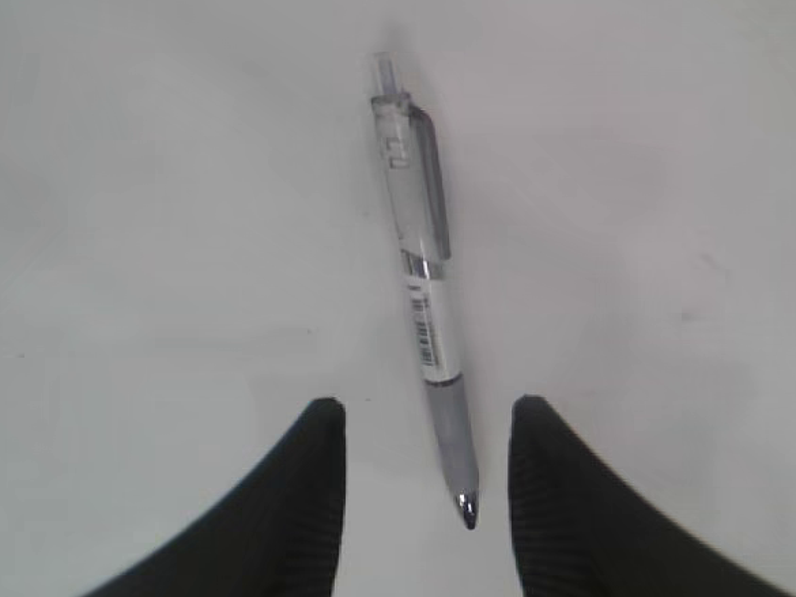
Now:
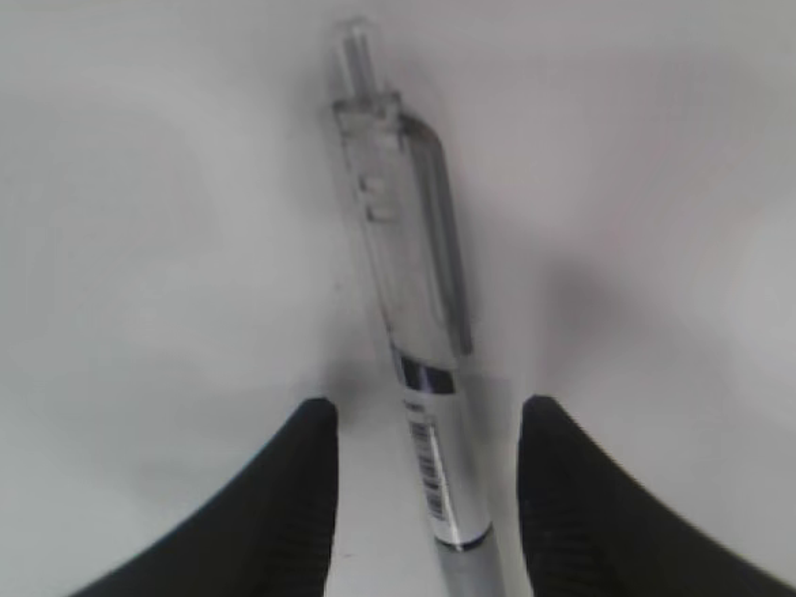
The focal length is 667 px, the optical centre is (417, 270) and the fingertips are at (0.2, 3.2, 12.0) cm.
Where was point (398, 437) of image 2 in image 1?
[402, 313]
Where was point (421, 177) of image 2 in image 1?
[422, 142]
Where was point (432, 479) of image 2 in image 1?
[424, 337]
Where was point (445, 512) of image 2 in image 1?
[432, 359]
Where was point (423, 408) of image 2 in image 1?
[420, 288]
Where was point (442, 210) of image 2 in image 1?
[434, 163]
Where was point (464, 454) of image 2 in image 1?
[447, 321]
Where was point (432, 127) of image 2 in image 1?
[427, 114]
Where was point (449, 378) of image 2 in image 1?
[437, 269]
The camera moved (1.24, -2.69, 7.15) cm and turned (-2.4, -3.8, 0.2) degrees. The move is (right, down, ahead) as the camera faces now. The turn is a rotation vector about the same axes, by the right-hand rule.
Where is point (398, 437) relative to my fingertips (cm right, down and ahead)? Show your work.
Match in image 1: (402, 313)
Lens distortion: small
Corrected for the turn = (402, 313) rotated by (2.4, 3.8, -0.2) degrees = (446, 285)
Parallax in y = 285 − 437 = -152 px
Pixels from centre = 285 − 270 = 15 px
Depth = (focal length × move down − pixels from centre × move ahead) ÷ parallax = (667 × (-2.69) − 15 × 7.15) ÷ (-152) = (-1794.23 − 107.25) ÷ (-152) = -1901.48 ÷ (-152) = 12.5 cm
Right of the camera = (x − centre x) × depth ÷ focal length = (398 − 417) × 12.5 ÷ 667 = -0.4 cm
Down from the camera = (y − centre y) × depth ÷ focal length = (437 − 270) × 12.5 ÷ 667 = 3.1 cm
From the fingertips = (right, down, depth) − fingertips = (-0.4, 3.1, 12.5) − (0.2, 3.2, 12.0) = (-0.6, -0.1, 0.5) cm
Would the fingertips close on that exact spot? yes
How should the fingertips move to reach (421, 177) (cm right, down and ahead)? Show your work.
Match in image 1: (422, 142)
Lens distortion: small
Corrected for the turn = (422, 142) rotated by (2.4, 3.8, -0.2) degrees = (466, 112)
Parallax in y = 112 − 177 = -65 px
Pixels from centre = 112 − 270 = -158 px
Depth = (focal length × move down − pixels from centre × move ahead) ÷ parallax = (667 × (-2.69) − (-158) × 7.15) ÷ (-65) = (-1794.23 − (-1129.7)) ÷ (-65) = -664.53 ÷ (-65) = 10.2 cm
Right of the camera = (x − centre x) × depth ÷ focal length = (421 − 417) × 10.2 ÷ 667 = 0.1 cm
Down from the camera = (y − centre y) × depth ÷ focal length = (177 − 270) × 10.2 ÷ 667 = -1.4 cm
From the fingertips = (right, down, depth) − fingertips = (0.1, -1.4, 10.2) − (0.2, 3.2, 12.0) = (-0.1, -4.6, -1.8) cm
Would the fingertips close on that exact spot? no
